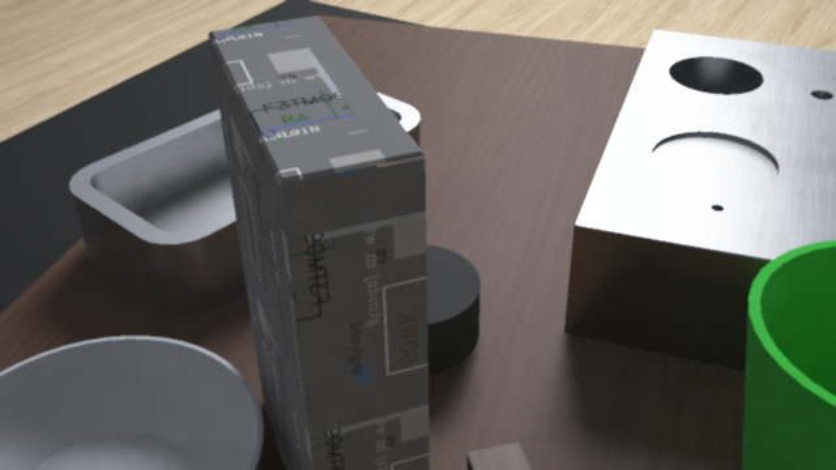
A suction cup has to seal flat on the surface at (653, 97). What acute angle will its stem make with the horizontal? 90°
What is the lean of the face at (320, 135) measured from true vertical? 90°
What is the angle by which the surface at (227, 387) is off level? 68°
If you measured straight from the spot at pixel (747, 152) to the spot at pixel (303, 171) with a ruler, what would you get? 25 cm
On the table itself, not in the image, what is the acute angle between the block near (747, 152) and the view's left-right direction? 70°
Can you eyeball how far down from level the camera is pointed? 34°
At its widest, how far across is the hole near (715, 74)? 4 cm
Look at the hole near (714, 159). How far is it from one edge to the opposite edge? 5 cm
